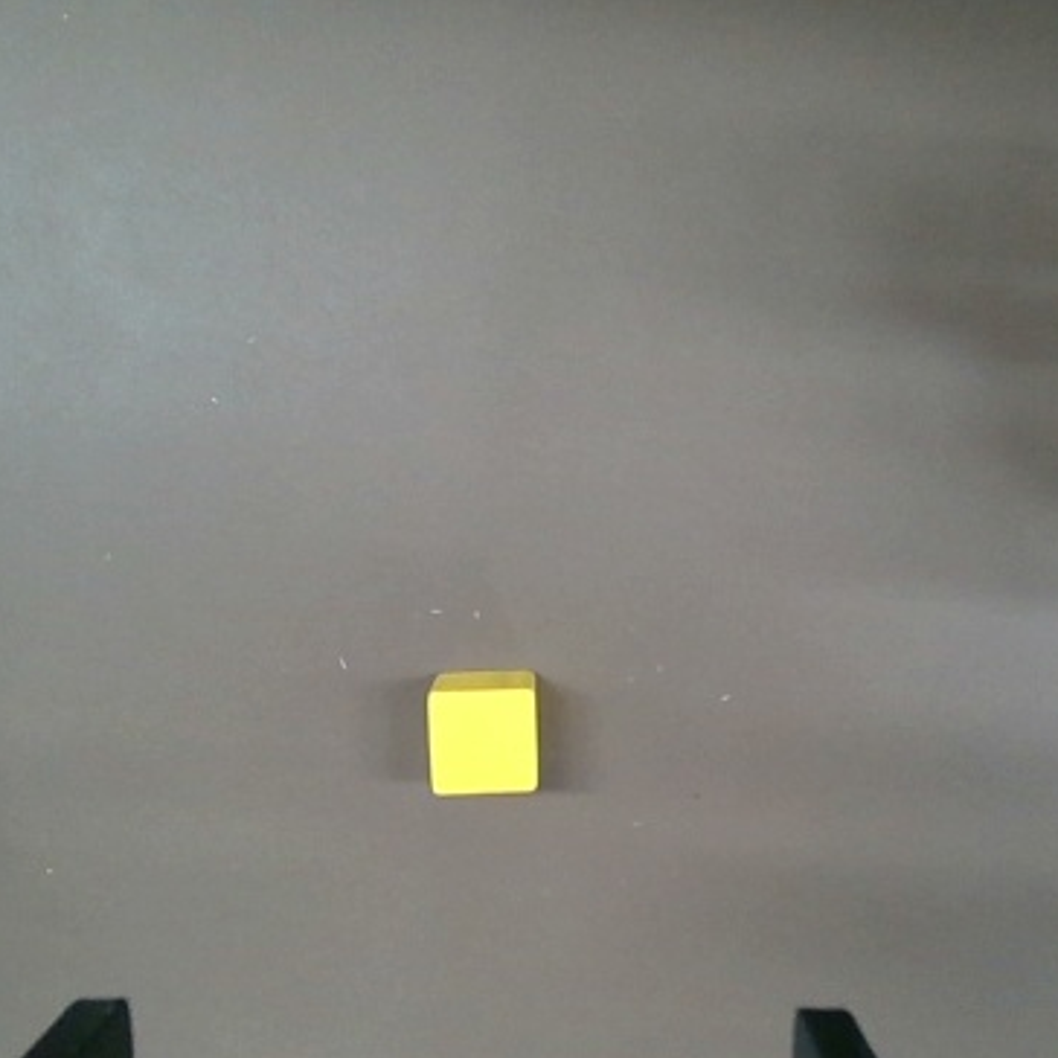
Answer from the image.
teleop here, will the yellow block located at <486, 716> fit between the pads at 100 mm open?
[A] Yes
[B] No
A
Tell me the distance from the camera to the yellow block located at <486, 716>.
[A] 515 mm
[B] 911 mm
A
